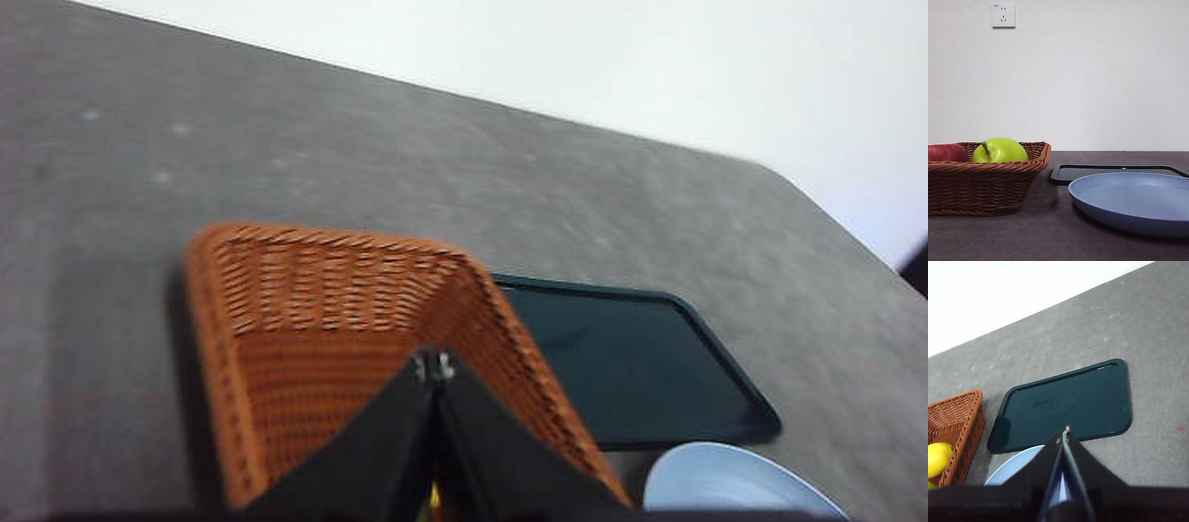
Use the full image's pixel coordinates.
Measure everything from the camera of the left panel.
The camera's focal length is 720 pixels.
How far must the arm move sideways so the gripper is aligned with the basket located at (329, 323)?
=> left: 0.066 meters
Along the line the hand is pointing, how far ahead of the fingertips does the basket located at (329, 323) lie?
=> about 0.288 meters
